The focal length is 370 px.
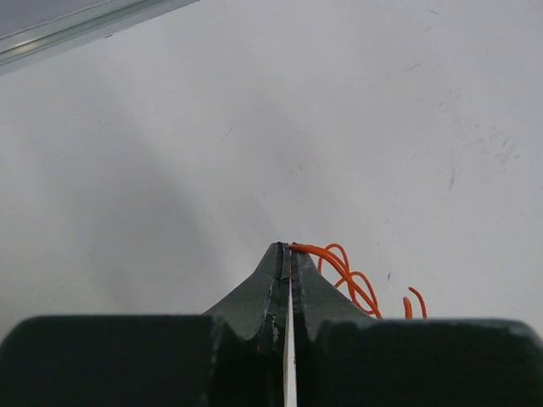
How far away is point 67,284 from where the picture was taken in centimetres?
26.9

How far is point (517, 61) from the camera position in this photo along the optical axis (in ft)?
1.395

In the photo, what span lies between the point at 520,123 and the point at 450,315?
0.237 metres

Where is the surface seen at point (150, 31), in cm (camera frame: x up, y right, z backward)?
(14.8, -10.4, -32.8)

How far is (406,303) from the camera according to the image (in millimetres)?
321

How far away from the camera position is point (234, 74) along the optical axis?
1.102ft

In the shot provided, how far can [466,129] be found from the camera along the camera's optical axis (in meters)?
0.383

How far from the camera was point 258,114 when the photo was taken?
332mm

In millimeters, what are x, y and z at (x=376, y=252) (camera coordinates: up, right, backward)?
(-43, 92, -326)

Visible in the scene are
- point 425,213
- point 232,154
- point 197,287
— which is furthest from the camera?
point 425,213

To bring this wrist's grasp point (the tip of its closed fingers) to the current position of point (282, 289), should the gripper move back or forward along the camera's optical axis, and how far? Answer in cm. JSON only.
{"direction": "back", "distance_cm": 5.2}

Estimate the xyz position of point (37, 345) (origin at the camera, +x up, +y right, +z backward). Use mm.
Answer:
(-13, -21, -35)

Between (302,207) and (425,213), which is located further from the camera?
(425,213)

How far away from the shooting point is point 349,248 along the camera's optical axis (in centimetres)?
32.1

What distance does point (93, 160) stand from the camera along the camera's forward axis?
29.2 cm

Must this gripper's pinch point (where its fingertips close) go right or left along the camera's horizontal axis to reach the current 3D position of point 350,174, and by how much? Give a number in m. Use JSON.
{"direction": "right", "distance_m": 0.065}

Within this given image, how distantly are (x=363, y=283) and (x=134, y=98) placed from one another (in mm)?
244

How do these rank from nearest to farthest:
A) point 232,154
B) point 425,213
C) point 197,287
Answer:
point 197,287 < point 232,154 < point 425,213

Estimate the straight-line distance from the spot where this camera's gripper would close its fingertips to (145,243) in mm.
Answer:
170

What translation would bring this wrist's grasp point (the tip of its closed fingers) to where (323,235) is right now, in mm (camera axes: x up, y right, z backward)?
(-8, 38, -169)

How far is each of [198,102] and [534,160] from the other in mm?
362

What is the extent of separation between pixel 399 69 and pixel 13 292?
1.258 feet

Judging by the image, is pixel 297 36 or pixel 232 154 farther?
pixel 297 36

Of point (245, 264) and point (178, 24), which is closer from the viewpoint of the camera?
point (245, 264)

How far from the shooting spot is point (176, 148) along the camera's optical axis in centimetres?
30.8

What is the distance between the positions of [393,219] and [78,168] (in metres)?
0.263

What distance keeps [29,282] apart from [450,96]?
413 mm
